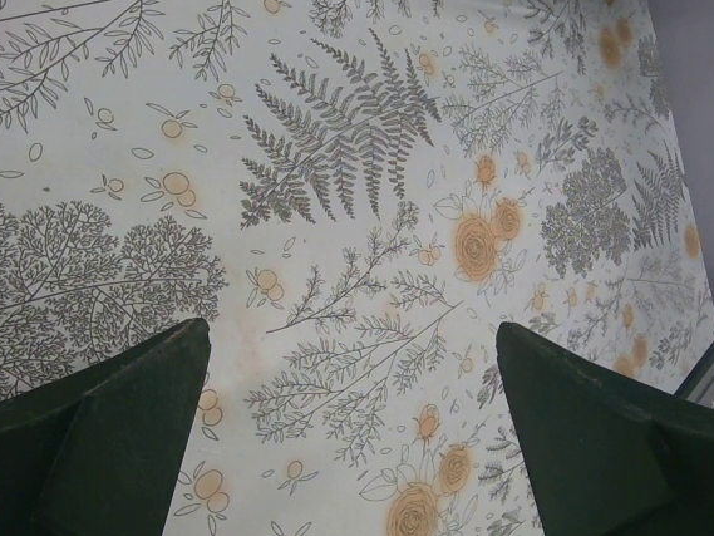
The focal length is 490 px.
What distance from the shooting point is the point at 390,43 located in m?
0.295

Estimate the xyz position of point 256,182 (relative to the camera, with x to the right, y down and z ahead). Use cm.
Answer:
(-4.8, -4.1, 23.7)

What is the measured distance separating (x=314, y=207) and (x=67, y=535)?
0.636 feet

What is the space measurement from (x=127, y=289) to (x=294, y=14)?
0.535ft

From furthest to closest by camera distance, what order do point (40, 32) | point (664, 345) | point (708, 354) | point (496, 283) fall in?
1. point (708, 354)
2. point (664, 345)
3. point (496, 283)
4. point (40, 32)

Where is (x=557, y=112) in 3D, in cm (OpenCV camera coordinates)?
(16.3, -12.6, 39.9)

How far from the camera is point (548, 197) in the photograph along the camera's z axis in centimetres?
38.2

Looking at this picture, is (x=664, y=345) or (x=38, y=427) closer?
(x=38, y=427)

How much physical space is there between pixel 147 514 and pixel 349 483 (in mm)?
167

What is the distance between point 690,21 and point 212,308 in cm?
59.4

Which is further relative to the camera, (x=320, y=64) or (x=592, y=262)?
(x=592, y=262)

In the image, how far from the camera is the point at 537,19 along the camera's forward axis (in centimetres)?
39.0

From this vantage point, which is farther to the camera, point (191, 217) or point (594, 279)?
point (594, 279)

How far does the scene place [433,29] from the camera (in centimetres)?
31.8

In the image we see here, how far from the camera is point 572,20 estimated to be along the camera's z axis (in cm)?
42.4

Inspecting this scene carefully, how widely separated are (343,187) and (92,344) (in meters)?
0.143

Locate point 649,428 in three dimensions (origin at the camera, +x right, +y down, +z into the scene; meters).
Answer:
(0.044, 0.024, 0.073)

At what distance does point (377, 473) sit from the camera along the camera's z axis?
26.7cm

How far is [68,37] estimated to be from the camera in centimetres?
19.3

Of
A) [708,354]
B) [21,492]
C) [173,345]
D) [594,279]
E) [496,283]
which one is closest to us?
[21,492]

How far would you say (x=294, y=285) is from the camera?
245 millimetres

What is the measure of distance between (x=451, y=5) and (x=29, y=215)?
0.284 metres

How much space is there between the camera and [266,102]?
0.243 meters
